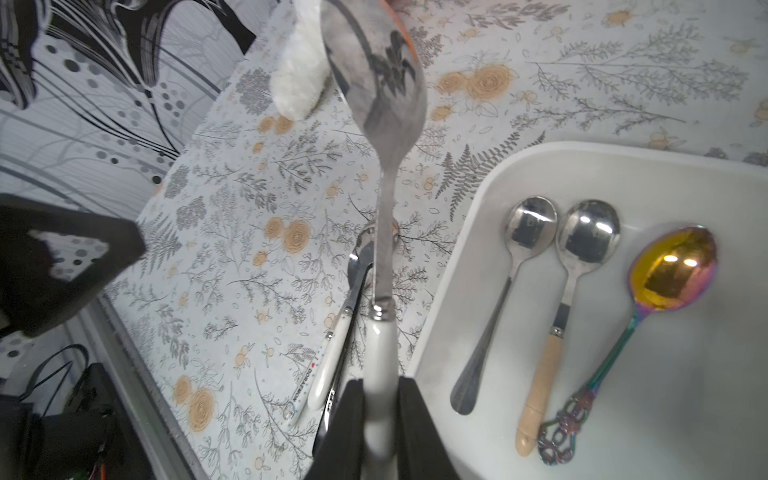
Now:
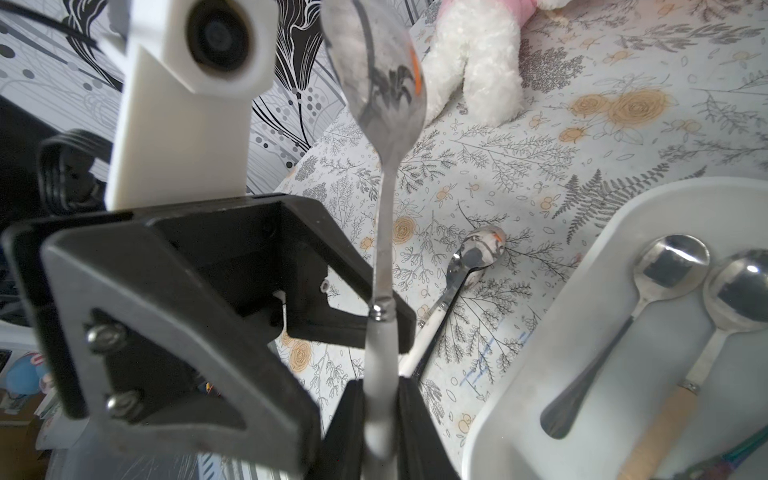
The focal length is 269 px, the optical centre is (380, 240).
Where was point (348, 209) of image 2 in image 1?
[234, 223]
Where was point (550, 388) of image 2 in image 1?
[454, 367]
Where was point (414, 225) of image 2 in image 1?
[308, 228]
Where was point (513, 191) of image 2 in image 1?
[398, 176]
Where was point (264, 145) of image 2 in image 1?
[112, 161]
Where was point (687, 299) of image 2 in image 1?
[547, 254]
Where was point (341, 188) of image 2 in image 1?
[222, 200]
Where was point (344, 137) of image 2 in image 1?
[218, 138]
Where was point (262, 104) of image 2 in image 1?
[94, 109]
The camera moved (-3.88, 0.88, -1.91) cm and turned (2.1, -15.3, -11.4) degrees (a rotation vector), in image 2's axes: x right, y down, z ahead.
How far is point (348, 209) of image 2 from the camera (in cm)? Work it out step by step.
Match in image 1: (234, 223)
Lens distortion: small
Without the rotation = (234, 223) rotated by (-2.1, 15.3, 11.4) degrees = (321, 215)
Shift in x = 321 − 348 = -27 px
Pixels from centre = 321 − 380 = -59 px
Depth = (focal length × move right − pixels from centre × move ahead) ÷ shift = (269 × (-3.88) − (-59) × (-1.91)) ÷ (-27) = (-1043.72 − 112.69) ÷ (-27) = -1156.41 ÷ (-27) = 42.8 cm
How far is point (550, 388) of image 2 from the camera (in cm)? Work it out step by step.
Match in image 1: (454, 367)
Lens distortion: small, but non-square pixels can throw off triangulation
Estimated depth ≈ 19.9 cm
